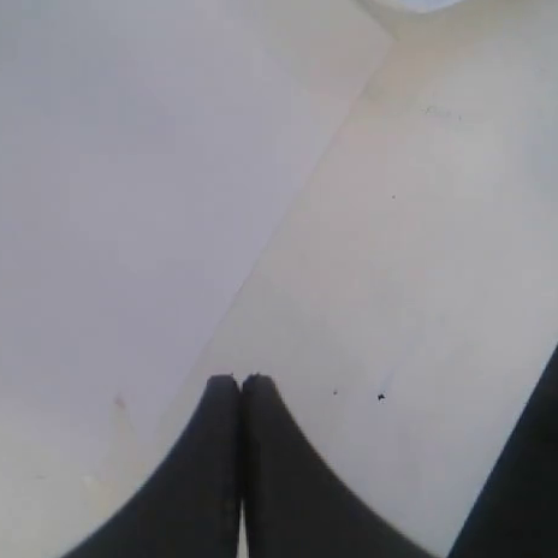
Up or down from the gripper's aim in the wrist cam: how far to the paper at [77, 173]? up 3.0 centimeters
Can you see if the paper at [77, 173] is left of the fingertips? yes
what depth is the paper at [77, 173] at 19.7 centimeters
